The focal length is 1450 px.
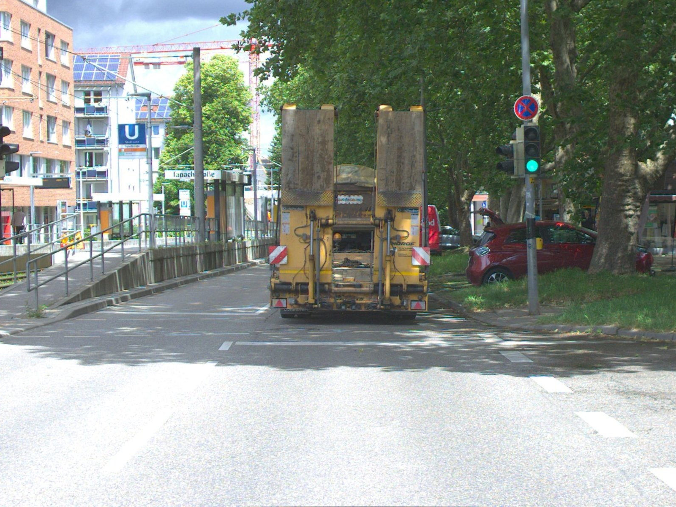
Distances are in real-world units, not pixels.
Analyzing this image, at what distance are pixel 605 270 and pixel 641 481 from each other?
65.2 feet

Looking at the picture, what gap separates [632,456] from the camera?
981cm

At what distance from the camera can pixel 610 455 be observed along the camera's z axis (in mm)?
9787

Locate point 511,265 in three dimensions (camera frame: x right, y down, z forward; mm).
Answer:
(3716, 261, 30908)

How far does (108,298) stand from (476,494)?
20.4m

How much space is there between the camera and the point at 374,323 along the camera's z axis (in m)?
24.1

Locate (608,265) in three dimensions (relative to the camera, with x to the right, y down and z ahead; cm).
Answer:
(532, 24, 2842)

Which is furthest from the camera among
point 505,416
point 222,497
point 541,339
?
point 541,339

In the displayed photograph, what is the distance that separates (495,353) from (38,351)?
5.62 m

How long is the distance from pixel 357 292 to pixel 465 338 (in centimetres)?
309

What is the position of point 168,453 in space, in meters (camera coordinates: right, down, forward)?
(-1.16, 1.37, 9.94)

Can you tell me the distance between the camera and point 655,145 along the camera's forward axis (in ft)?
83.6

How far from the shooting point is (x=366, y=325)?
2326 cm

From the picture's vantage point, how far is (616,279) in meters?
27.4

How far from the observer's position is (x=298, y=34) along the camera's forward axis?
28965 mm

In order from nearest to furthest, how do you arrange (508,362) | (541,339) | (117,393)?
1. (117,393)
2. (508,362)
3. (541,339)

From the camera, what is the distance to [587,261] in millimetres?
30659

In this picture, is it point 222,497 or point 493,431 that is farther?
point 493,431

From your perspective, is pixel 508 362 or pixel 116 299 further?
pixel 116 299

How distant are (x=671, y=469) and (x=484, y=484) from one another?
4.39ft

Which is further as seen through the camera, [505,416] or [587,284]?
[587,284]

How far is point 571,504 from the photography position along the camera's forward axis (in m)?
8.08

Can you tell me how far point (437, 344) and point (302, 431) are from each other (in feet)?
27.9
